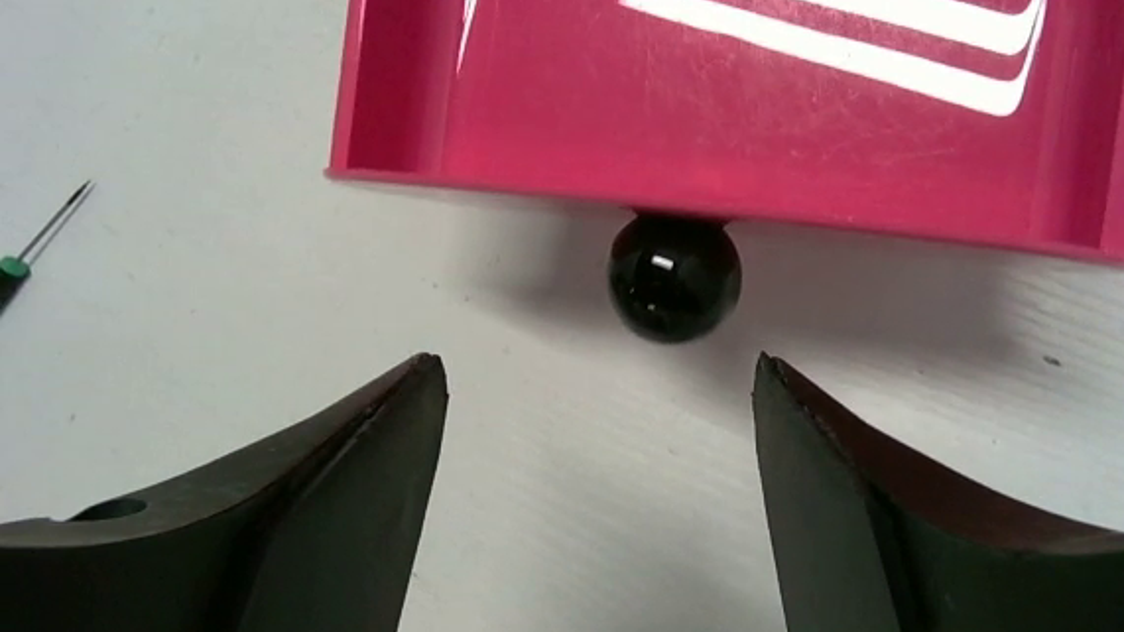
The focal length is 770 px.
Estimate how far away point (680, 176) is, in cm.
18.7
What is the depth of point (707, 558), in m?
0.228
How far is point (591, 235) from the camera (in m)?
0.258
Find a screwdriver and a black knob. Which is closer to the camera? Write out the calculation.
Screwdriver: at (14, 268), depth ≈ 33.4 cm
Black knob: at (676, 276), depth ≈ 16.3 cm
Compare the depths: 16.3 < 33.4
Closer: black knob
